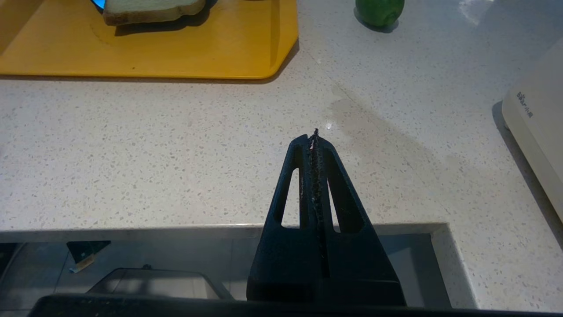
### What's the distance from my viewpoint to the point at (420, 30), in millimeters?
441

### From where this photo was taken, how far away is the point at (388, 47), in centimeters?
41.6

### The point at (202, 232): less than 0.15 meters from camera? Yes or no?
no

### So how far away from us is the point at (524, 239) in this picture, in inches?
10.8

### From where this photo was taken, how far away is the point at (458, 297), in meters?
0.257

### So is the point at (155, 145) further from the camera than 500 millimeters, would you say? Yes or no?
no

